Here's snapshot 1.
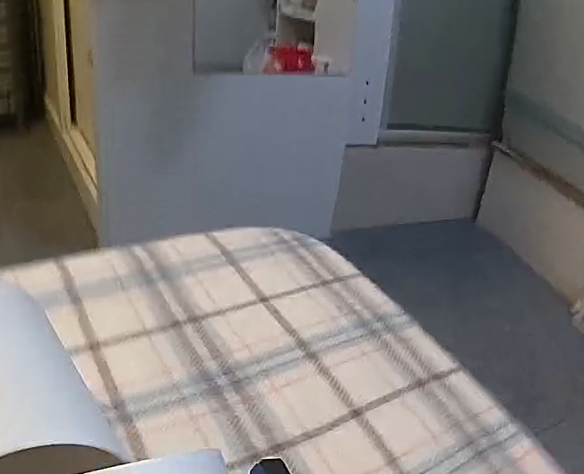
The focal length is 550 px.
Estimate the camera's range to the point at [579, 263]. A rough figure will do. 5 feet
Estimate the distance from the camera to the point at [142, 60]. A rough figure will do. 3 feet
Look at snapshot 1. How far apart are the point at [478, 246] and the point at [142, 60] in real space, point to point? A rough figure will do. 4 feet
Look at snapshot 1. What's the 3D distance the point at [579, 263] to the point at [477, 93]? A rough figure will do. 2 feet
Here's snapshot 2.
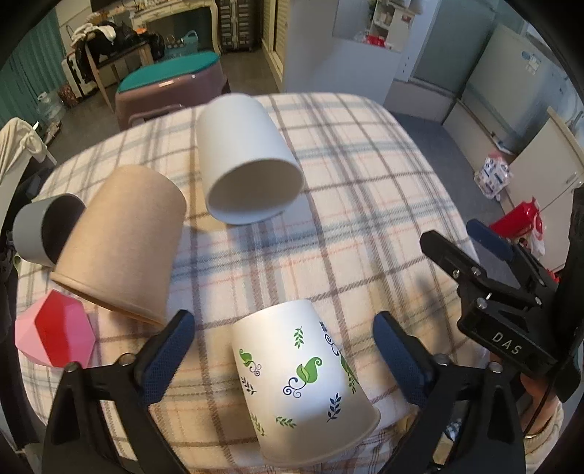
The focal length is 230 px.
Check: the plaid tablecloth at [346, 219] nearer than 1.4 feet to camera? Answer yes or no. yes
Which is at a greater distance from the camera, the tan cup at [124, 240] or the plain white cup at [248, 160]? the plain white cup
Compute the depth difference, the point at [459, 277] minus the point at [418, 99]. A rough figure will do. -3 feet
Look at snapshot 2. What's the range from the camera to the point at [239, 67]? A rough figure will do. 4 feet
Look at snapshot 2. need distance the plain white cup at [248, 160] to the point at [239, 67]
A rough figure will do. 6 feet
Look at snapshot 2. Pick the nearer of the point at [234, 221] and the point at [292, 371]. the point at [292, 371]
